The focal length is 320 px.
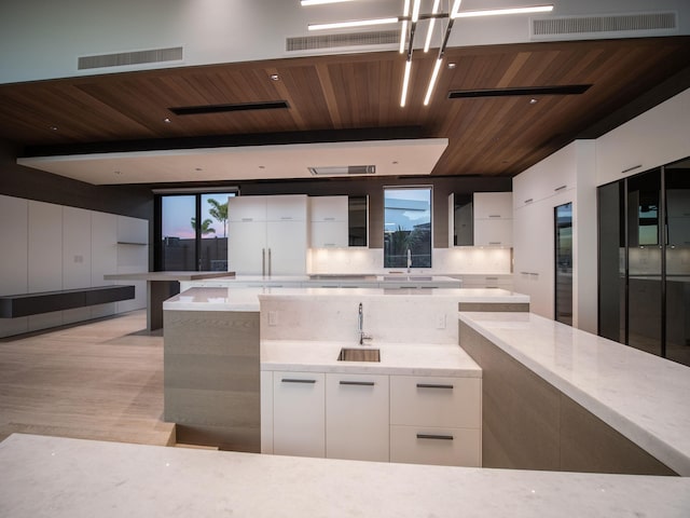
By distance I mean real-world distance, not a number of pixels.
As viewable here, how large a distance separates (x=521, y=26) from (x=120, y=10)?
3.19m

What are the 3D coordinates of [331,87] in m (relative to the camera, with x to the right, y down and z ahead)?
(-0.13, -1.64, 3.04)

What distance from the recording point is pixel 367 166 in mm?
4680

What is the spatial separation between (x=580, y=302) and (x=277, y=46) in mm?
4172

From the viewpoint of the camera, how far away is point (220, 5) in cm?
252

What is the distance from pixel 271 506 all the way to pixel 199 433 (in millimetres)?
1725

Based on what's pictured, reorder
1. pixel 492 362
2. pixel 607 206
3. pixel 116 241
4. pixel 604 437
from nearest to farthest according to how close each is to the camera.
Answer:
pixel 604 437 < pixel 492 362 < pixel 607 206 < pixel 116 241

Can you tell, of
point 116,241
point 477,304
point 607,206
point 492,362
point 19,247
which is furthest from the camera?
point 116,241

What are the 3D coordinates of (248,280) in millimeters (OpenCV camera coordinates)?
(-1360, 296, 4461)

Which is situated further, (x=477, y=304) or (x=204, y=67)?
(x=204, y=67)

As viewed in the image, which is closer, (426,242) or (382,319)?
(382,319)

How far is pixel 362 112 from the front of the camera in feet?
11.6

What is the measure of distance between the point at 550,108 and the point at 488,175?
9.72 ft

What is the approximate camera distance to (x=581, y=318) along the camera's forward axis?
3.77m

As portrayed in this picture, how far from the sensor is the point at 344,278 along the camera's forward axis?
4488mm

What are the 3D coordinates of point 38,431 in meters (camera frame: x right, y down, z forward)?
(-2.09, 1.17, 2.15)

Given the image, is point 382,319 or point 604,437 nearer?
point 604,437

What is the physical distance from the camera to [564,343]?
1275mm

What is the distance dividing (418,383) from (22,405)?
10.2 ft

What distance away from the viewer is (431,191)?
654 cm

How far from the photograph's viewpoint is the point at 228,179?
5.56 m

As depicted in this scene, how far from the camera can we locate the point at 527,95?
3.09 m

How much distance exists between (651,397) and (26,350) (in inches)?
230
